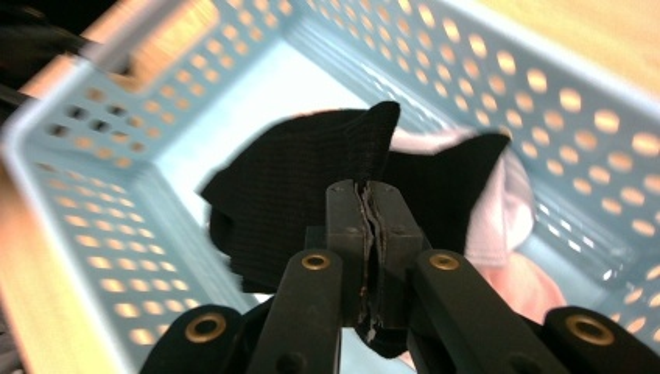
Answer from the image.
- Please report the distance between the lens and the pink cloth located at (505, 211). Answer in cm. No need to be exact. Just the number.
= 17
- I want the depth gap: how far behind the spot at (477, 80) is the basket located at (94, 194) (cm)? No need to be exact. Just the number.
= 4
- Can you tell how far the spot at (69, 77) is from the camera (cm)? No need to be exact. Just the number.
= 19
